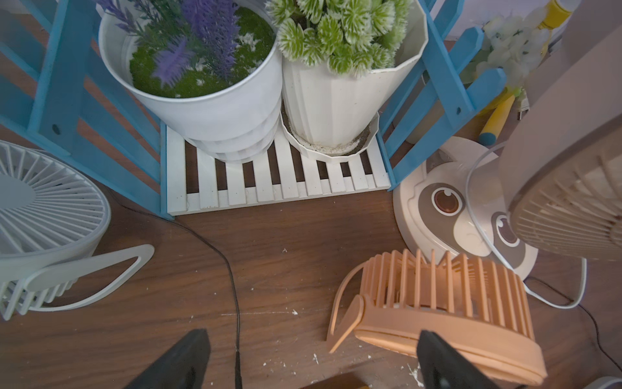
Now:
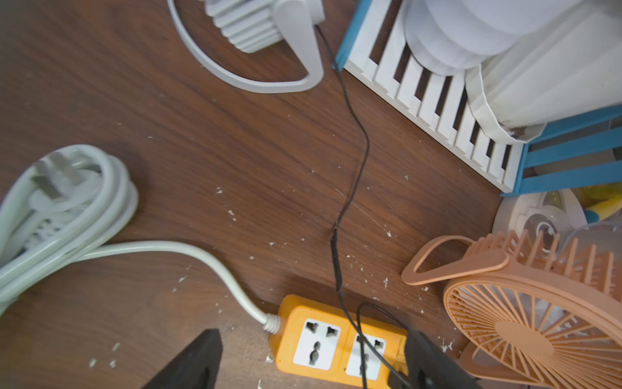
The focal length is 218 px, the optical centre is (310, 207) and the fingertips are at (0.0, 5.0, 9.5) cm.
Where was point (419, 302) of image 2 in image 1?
[361, 350]
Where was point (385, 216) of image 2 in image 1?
[282, 299]
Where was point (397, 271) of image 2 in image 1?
[322, 339]
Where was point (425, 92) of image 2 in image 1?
[255, 177]
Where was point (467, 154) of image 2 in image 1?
[325, 192]
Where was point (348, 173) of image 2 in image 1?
[226, 291]
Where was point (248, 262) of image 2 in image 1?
out of view
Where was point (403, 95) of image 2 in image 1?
[234, 196]
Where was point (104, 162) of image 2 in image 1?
out of view
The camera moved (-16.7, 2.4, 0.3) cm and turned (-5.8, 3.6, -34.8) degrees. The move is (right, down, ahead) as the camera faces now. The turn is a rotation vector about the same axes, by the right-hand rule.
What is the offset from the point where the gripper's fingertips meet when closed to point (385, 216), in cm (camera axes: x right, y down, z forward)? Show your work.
Match in image 1: (282, 299)
Lens distortion: small
Corrected for the turn = (282, 299) rotated by (5.8, -3.6, 34.8) degrees = (229, 241)
Disparity in x = 229 - 385 = -156 px
Pixels from centre = 229 - 310 = -81 px
Depth = (focal length · move right - pixels from centre · move ahead) / disparity = (218 · (-16.7) - (-81) · 0.3) / (-156) = (-3640.6 - (-24.3)) / (-156) = -3616.3 / (-156) = 23.2 cm
Right of the camera ≈ 7.9 cm
Down from the camera ≈ 0.8 cm
Offset = (right, down, depth) - fingertips = (7.9, 0.8, 23.2) - (0.0, 5.0, 9.5) = (7.9, -4.2, 13.7) cm
Between the fingers? no
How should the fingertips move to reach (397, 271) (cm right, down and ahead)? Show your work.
Match in image 1: (322, 339)
Lens distortion: small
Corrected for the turn = (322, 339) rotated by (5.8, -3.6, 34.8) degrees = (241, 293)
Disparity in x = 241 - 397 = -156 px
Pixels from centre = 241 - 310 = -69 px
Depth = (focal length · move right - pixels from centre · move ahead) / disparity = (218 · (-16.7) - (-69) · 0.3) / (-156) = (-3640.6 - (-20.7)) / (-156) = -3619.9 / (-156) = 23.2 cm
Right of the camera ≈ 9.2 cm
Down from the camera ≈ 6.3 cm
Offset = (right, down, depth) - fingertips = (9.2, 6.3, 23.2) - (0.0, 5.0, 9.5) = (9.2, 1.3, 13.7) cm
Between the fingers? no
